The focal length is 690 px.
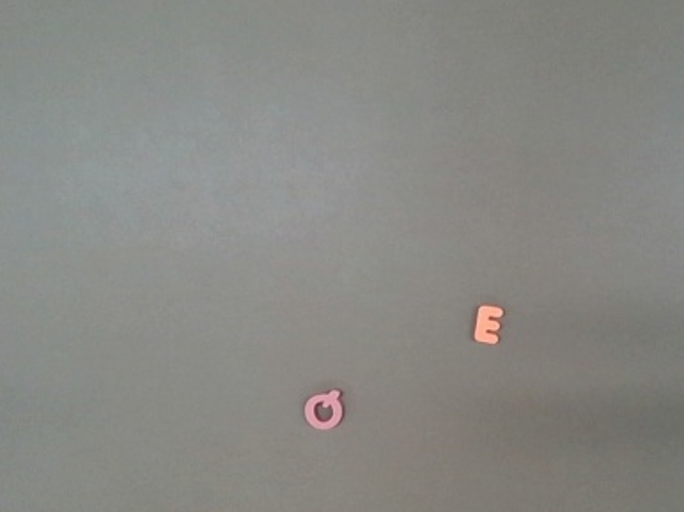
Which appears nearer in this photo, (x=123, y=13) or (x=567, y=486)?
(x=567, y=486)

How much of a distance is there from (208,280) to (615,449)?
390mm

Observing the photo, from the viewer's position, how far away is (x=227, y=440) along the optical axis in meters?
0.624

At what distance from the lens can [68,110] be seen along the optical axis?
0.631 meters

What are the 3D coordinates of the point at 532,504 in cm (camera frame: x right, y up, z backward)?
(17.1, -22.3, -58.8)

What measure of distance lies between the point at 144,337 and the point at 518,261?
337mm

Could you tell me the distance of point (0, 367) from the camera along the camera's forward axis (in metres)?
0.650

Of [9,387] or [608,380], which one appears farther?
[9,387]

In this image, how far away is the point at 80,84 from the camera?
2.062 feet

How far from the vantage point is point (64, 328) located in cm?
64.0

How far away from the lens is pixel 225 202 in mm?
615

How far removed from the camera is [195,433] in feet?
2.060

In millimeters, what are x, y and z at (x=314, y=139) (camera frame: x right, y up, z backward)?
(-22, 99, -602)

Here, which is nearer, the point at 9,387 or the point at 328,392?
the point at 328,392

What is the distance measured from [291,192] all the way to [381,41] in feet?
0.484

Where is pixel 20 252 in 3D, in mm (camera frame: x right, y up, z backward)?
(-283, 2, -643)

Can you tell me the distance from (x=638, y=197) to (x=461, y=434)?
0.257 m

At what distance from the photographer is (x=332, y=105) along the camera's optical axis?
0.599 metres

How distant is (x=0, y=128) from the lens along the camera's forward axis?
64.0 centimetres

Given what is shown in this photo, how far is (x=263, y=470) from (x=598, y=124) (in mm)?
422

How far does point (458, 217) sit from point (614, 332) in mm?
169
